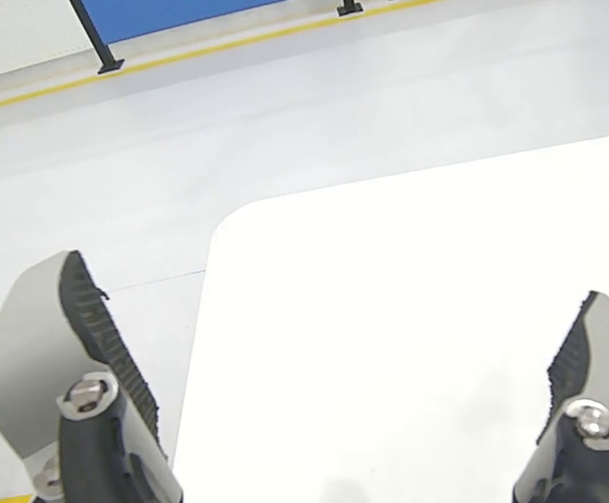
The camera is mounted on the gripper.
Depth of the surface at 69,173 from the viewer? Answer in m.

2.08 m

Depth of the surface at 510,102 from the viewer? Answer in m.

1.74 m

Depth of the surface at 8,126 from the viewer? Answer in m.

2.58 m

